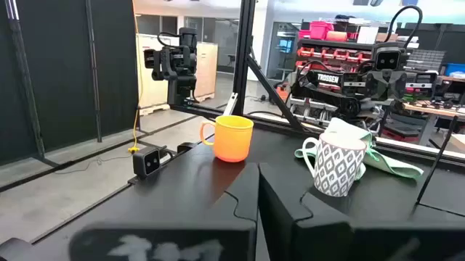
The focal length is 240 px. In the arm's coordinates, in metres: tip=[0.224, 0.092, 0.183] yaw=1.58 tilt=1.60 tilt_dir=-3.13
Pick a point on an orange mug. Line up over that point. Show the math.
Orange mug: at (232, 138)
Spot straight below the gripper: below the image
Offset right in the image ≈ -0.002 m
Offset up in the image ≈ 0.380 m
Image right, in the arm's axes = (cos(yaw), sin(yaw)) = (cos(1.58), sin(1.58)) = (-0.009, 1.000)
Image up, in the arm's axes = (-sin(yaw), cos(yaw)) = (-1.000, -0.009)
Move = offset right × image right + offset up × image up = -0.002 × (-0.009, 1.000) + 0.380 × (-1.000, -0.009) = (-0.380, -0.005) m
New position = tip + move = (0.224, 0.092) + (-0.380, -0.005) = (-0.156, 0.087) m
Length of the move = √((-0.380)² + (-0.005)²) = 0.380 m
Lined up already (within 0.02 m)? 0.380 ≥ 0.02, so no
